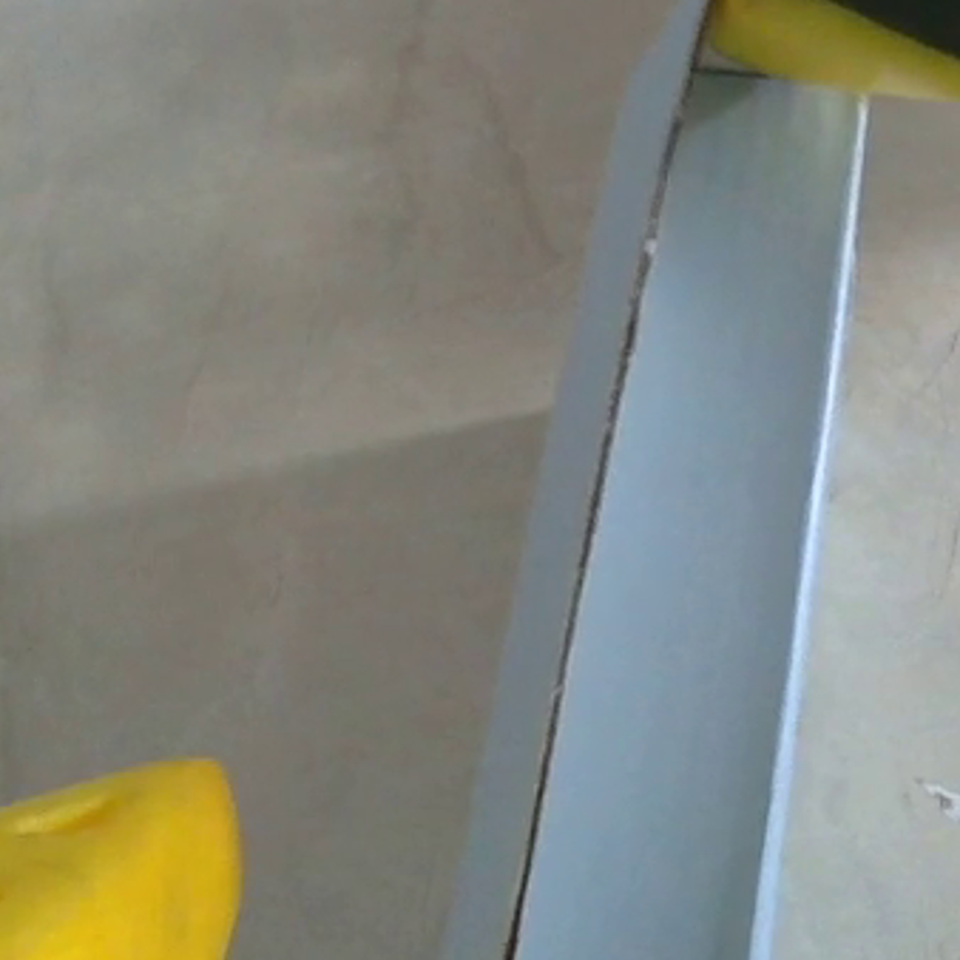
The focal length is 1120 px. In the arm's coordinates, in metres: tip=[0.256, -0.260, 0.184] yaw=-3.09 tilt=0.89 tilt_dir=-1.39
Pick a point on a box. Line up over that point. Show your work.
Box: pixel (691, 657)
Going straight down, the gripper lands at: (682, 839)
Gap right in the image ≈ 0.002 m
Gap up in the image ≈ 0.018 m
Image right, in the arm's axes = (cos(yaw), sin(yaw)) = (cos(-3.09), sin(-3.09)) = (-0.999, -0.052)
Image up, in the arm's axes = (-sin(yaw), cos(yaw)) = (0.052, -0.999)
Move = gap right × image right + gap up × image up = 0.002 × (-0.999, -0.052) + 0.018 × (0.052, -0.999) = (-0.001, -0.018) m
New position = tip + move = (0.256, -0.260) + (-0.001, -0.018) = (0.255, -0.278) m
Length of the move = √((-0.001)² + (-0.018)²) = 0.018 m
Lined up before the move (within 0.02 m)? 0.018 < 0.02, so yes
